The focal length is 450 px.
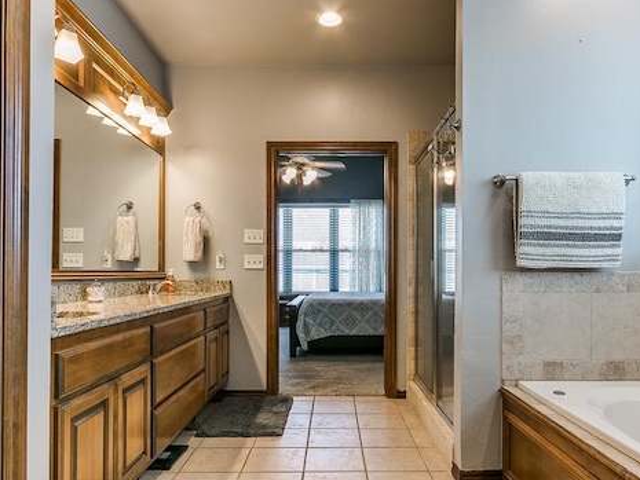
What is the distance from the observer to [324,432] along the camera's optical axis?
8.73 ft

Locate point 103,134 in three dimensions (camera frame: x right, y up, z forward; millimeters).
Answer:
(-1269, 619, 2757)

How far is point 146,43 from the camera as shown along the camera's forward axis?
327 centimetres

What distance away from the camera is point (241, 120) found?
357 centimetres

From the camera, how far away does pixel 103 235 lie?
9.02 feet

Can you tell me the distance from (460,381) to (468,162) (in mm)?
1006

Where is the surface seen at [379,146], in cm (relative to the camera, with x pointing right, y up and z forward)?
(47, 72, 350)

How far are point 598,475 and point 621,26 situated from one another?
1954 millimetres

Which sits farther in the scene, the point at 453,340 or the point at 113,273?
the point at 113,273

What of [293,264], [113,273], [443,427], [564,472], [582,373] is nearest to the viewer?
[564,472]

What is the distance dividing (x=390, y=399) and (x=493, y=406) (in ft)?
4.85

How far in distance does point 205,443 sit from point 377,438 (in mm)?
989

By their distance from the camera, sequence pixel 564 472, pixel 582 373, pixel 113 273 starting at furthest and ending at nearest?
pixel 113 273 → pixel 582 373 → pixel 564 472

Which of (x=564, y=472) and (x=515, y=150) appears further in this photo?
(x=515, y=150)

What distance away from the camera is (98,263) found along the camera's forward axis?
2677 millimetres

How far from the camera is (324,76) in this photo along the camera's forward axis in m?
3.55

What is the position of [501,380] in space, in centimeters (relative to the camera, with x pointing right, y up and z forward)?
(83, -65, 197)

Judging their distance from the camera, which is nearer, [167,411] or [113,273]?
[167,411]

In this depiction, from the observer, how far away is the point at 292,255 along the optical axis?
25.2ft

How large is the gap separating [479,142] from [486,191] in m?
0.23

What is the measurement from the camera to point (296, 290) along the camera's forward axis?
7628 mm

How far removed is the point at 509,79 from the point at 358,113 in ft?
5.29

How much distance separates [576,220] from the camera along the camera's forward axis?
190 cm
